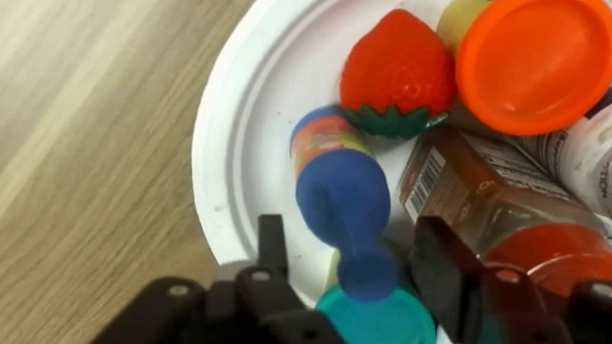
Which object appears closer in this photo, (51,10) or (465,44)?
(465,44)

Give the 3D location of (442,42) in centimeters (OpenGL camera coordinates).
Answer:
(5.0, 4.8, -20.8)

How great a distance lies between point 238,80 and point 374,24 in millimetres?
61

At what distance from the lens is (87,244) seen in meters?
0.27

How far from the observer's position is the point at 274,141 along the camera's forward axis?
0.815 feet

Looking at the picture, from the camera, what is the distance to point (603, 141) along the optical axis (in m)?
0.18

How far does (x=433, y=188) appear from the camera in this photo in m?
0.22

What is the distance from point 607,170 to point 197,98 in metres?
0.16

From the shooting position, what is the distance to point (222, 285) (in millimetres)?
128

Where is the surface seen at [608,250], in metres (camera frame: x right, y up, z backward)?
(0.084, -0.022, -0.159)

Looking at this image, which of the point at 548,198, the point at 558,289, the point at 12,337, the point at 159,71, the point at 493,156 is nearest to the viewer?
the point at 558,289

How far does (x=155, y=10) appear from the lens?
22.2 cm

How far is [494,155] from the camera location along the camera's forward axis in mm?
214

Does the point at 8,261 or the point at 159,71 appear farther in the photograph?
the point at 8,261

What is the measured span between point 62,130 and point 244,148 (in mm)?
85

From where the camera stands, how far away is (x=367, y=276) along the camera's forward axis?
0.16m

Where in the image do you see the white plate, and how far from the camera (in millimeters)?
[218,151], 238 millimeters

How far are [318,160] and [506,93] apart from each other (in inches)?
2.58
